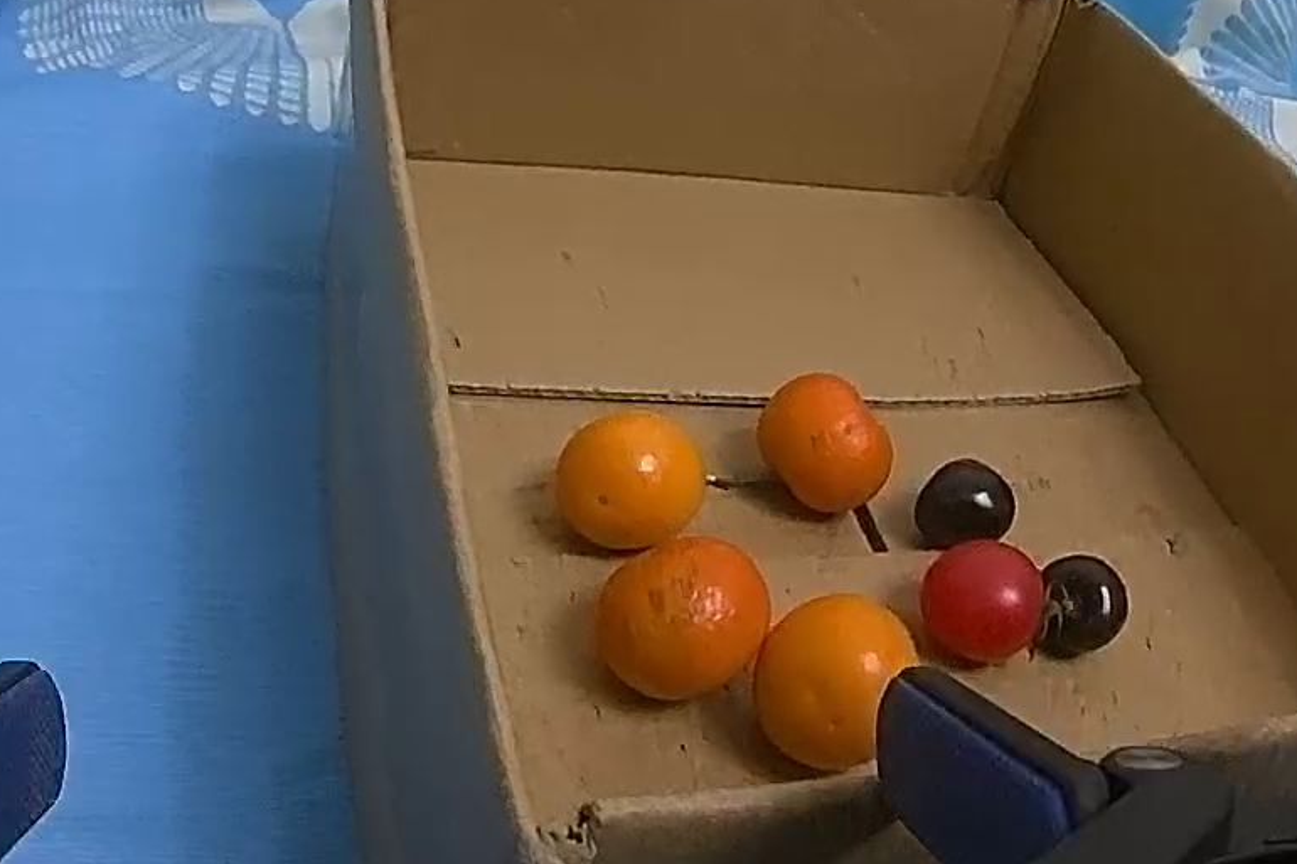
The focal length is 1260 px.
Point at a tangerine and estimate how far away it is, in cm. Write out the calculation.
Pixel: (686, 613)
Opposite edges: (597, 653), (766, 587)
Size in pixels = sqrt((766 - 597)**2 + (653 - 587)**2) = 181 px
Actual size ~ 4.2 cm
Depth = focal length * actual size / size in pixels = 1260 * 4.2 / 181 = 29.2 cm
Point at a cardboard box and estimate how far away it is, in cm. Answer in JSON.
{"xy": [649, 157], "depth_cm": 47.5}
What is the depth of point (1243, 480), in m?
0.355
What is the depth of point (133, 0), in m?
0.599
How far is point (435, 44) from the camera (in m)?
0.435
